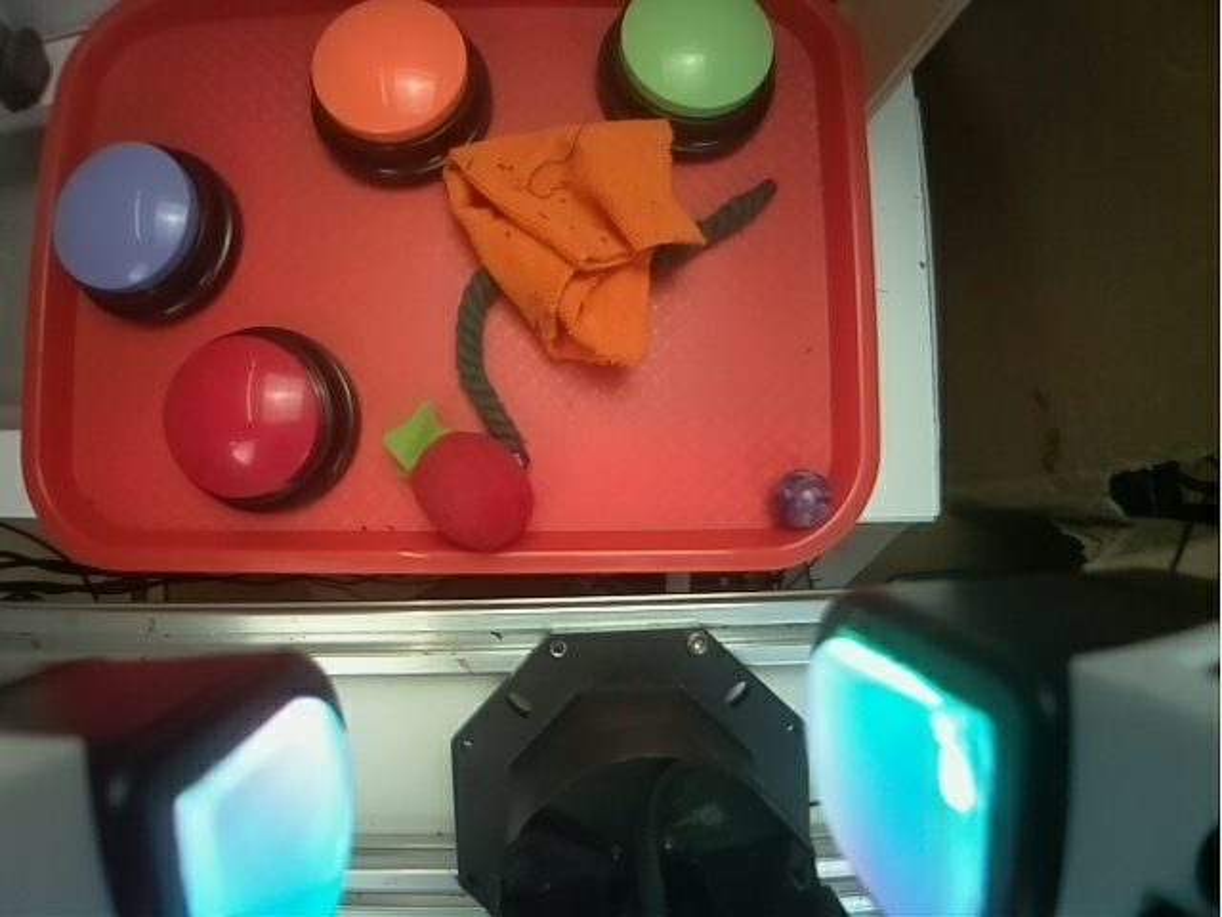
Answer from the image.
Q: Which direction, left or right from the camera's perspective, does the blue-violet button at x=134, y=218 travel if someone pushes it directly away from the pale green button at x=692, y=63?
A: left
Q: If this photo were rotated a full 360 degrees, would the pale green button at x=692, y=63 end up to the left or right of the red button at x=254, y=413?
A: right
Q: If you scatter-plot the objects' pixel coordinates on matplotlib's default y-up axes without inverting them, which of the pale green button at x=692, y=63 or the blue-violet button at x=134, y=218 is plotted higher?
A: the blue-violet button
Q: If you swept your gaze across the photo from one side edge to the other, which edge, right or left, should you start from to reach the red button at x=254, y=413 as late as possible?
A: right
